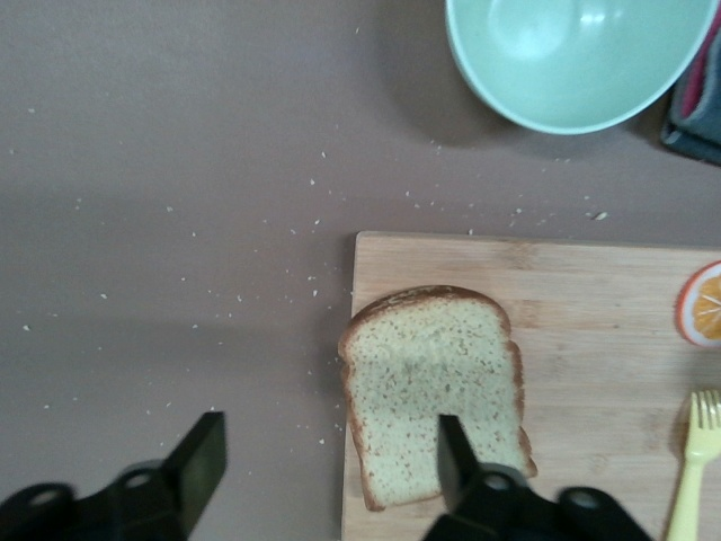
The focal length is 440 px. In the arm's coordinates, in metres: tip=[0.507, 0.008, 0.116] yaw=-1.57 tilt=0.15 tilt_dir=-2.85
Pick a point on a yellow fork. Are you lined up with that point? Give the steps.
Yellow fork: at (700, 444)
Going straight down, the gripper lands at: (336, 317)
Offset right in the picture ≈ 0.242 m
Offset up in the picture ≈ -0.089 m
Picture right, in the arm's axes = (cos(yaw), sin(yaw)) = (cos(-1.57), sin(-1.57)) = (0.001, -1.000)
Picture up, in the arm's axes = (-sin(yaw), cos(yaw)) = (1.000, 0.001)
Move = offset right * picture right + offset up * picture up = 0.242 * (0.001, -1.000) + (-0.089) * (1.000, 0.001) = (-0.089, -0.242) m
Goal = tip + move = (0.507, 0.008) + (-0.089, -0.242) = (0.418, -0.234) m
Distance to move = sqrt((-0.089)^2 + (-0.242)^2) = 0.258 m
Lined up (within 0.02 m)? 0.258 >= 0.02, so no
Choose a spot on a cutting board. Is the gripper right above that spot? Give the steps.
Cutting board: at (612, 372)
Going straight down, the gripper lands at: (336, 317)
Offset right in the picture ≈ 0.180 m
Offset up in the picture ≈ -0.038 m
Picture right, in the arm's axes = (cos(yaw), sin(yaw)) = (cos(-1.57), sin(-1.57)) = (0.001, -1.000)
Picture up, in the arm's axes = (-sin(yaw), cos(yaw)) = (1.000, 0.001)
Move = offset right * picture right + offset up * picture up = 0.180 * (0.001, -1.000) + (-0.038) * (1.000, 0.001) = (-0.038, -0.180) m
Goal = tip + move = (0.507, 0.008) + (-0.038, -0.180) = (0.469, -0.172) m
Distance to move = sqrt((-0.038)^2 + (-0.180)^2) = 0.184 m
Lined up (within 0.02 m)? 0.184 >= 0.02, so no
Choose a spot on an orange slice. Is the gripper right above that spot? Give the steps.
Orange slice: at (700, 301)
Going straight down, the gripper lands at: (336, 317)
Offset right in the picture ≈ 0.226 m
Offset up in the picture ≈ 0.012 m
Picture right, in the arm's axes = (cos(yaw), sin(yaw)) = (cos(-1.57), sin(-1.57)) = (0.001, -1.000)
Picture up, in the arm's axes = (-sin(yaw), cos(yaw)) = (1.000, 0.001)
Move = offset right * picture right + offset up * picture up = 0.226 * (0.001, -1.000) + 0.012 * (1.000, 0.001) = (0.012, -0.226) m
Goal = tip + move = (0.507, 0.008) + (0.012, -0.226) = (0.519, -0.218) m
Distance to move = sqrt(0.012^2 + (-0.226)^2) = 0.226 m
Lined up (within 0.02 m)? 0.226 >= 0.02, so no
